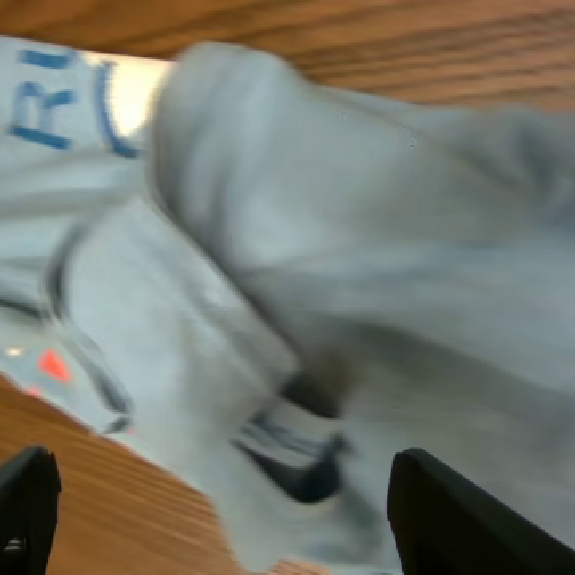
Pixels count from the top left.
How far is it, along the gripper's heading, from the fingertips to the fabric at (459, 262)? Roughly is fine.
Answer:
About 3 in, forward only.
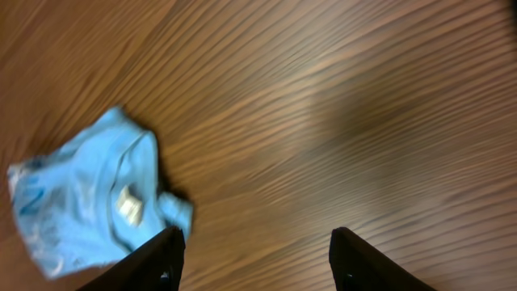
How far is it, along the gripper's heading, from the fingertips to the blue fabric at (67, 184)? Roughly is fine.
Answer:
About 7 in, forward only.
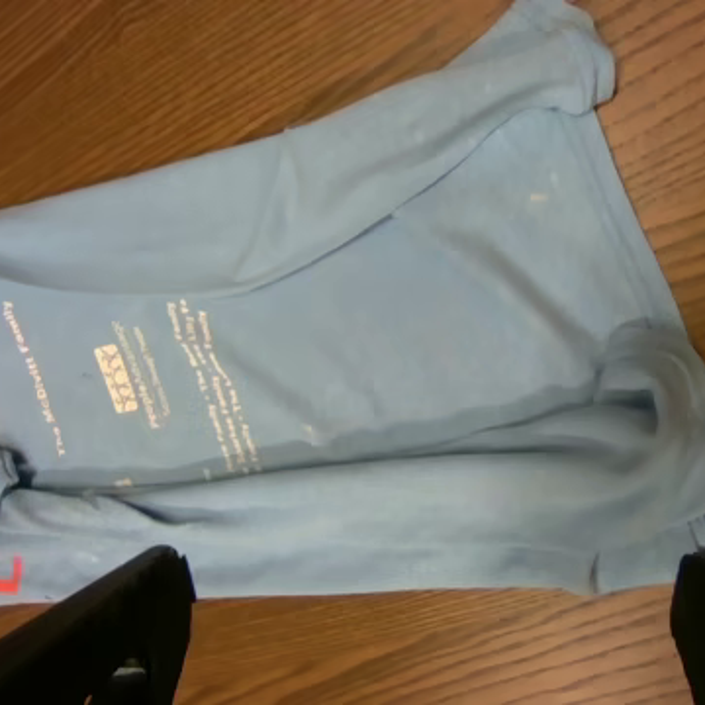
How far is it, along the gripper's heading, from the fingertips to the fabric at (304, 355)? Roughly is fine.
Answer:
About 9 in, forward only.
